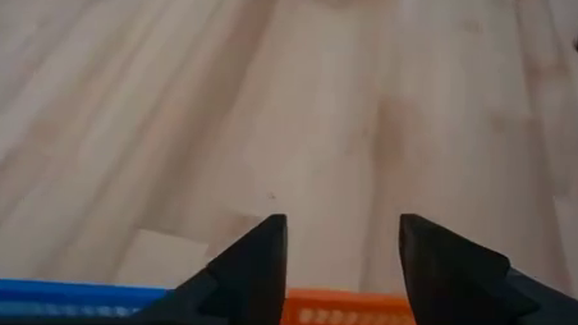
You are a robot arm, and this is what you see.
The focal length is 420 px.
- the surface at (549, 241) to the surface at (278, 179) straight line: 19.5 centimeters
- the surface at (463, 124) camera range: 33.5 centimeters
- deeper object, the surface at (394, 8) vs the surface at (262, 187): the surface at (394, 8)
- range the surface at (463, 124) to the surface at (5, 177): 32.8 centimeters
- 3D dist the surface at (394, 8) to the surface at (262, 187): 25.7 centimeters
